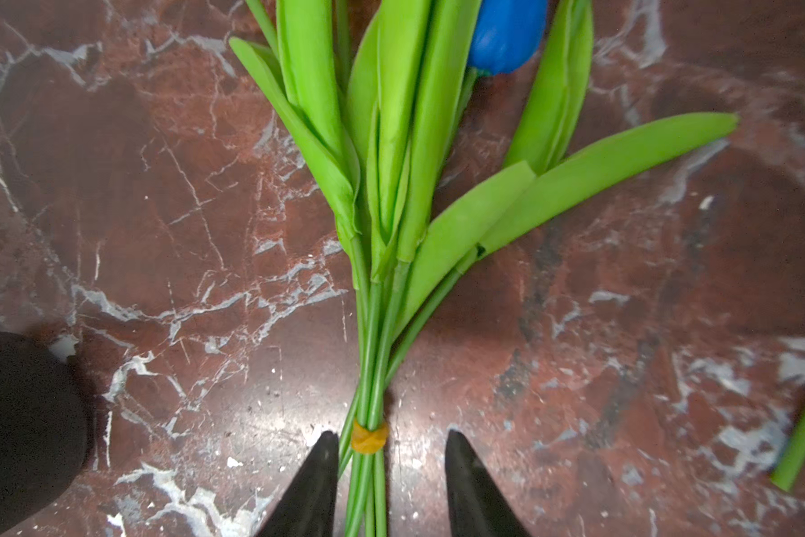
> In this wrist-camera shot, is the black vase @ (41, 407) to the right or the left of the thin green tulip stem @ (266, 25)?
Left
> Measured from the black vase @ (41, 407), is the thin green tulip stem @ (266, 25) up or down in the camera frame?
Up
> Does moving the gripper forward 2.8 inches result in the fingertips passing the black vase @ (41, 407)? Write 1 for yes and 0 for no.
1
